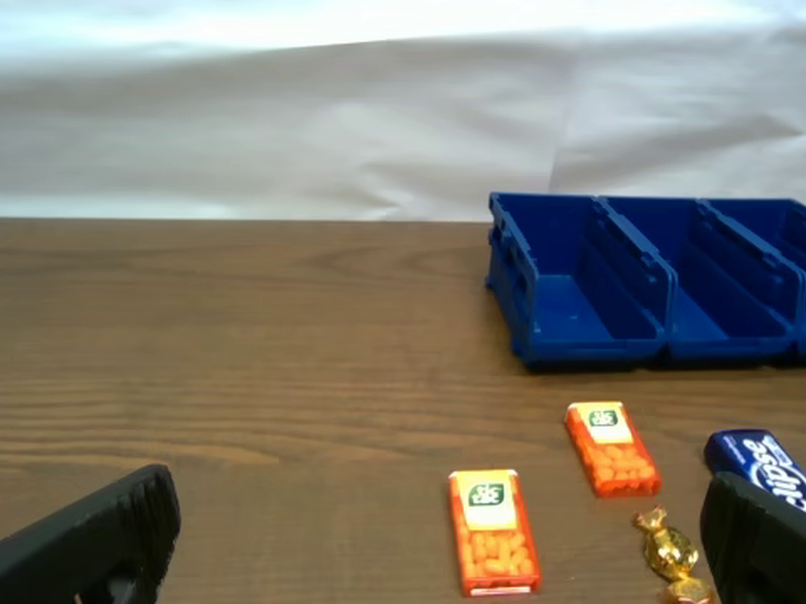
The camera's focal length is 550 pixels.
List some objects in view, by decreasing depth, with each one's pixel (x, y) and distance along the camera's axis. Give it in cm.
1. blue plastic bin: [571, 279]; 51.7 cm
2. blue plastic bin: [734, 294]; 43.9 cm
3. orange tic tac box: [615, 458]; 31.6 cm
4. gold wrapped candy: [665, 549]; 27.1 cm
5. orange tic tac box: [497, 554]; 26.1 cm

